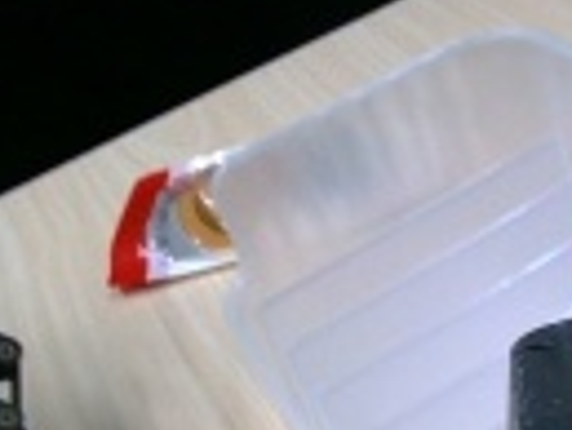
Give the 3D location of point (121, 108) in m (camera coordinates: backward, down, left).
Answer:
(-0.991, -0.098, 0.149)

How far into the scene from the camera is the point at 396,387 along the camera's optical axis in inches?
10.87

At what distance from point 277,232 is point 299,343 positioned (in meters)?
0.057

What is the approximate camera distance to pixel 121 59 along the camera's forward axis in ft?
3.205

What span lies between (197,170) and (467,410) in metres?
0.285

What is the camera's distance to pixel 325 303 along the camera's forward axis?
12.60 inches

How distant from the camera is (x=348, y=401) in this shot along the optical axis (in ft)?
0.909

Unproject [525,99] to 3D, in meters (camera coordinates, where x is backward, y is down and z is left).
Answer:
(-0.350, -0.043, -0.088)

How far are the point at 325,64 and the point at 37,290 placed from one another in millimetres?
210

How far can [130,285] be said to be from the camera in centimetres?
46.4

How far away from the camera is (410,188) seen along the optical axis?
36.5cm

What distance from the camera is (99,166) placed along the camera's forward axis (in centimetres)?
57.9

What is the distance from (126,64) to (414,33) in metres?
0.453

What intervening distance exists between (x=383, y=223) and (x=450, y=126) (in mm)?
44

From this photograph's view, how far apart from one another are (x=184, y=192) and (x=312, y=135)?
0.548ft

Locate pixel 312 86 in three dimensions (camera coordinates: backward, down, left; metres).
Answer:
(-0.571, -0.072, -0.018)

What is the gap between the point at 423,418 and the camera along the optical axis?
0.268 metres

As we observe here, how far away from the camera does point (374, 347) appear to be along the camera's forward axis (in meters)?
0.289
